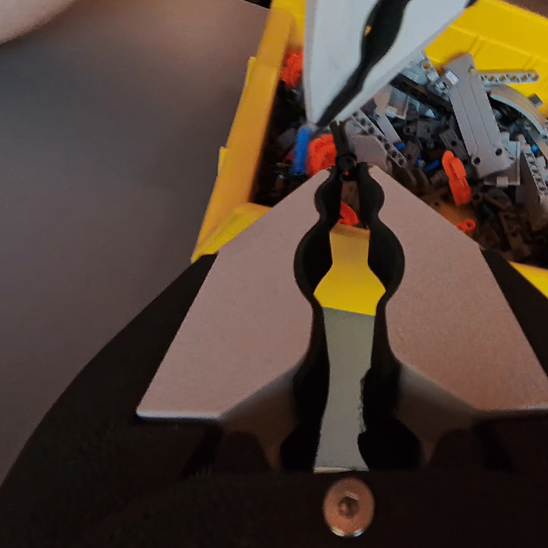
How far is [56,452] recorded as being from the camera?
7.1 cm

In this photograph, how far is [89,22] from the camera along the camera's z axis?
30.8cm

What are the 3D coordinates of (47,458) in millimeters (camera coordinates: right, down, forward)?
(-29, 23, 71)

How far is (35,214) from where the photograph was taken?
246mm

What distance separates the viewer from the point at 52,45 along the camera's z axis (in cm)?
29.4

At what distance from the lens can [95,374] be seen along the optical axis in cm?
8.0

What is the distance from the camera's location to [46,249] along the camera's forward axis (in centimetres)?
23.9

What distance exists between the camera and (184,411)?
72 mm

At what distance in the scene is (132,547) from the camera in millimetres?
56

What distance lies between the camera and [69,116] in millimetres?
273

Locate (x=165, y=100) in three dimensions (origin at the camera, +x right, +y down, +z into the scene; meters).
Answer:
(-0.068, -0.120, 0.290)

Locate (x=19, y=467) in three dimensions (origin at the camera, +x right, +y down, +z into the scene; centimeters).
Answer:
(-3.2, 2.4, 7.1)
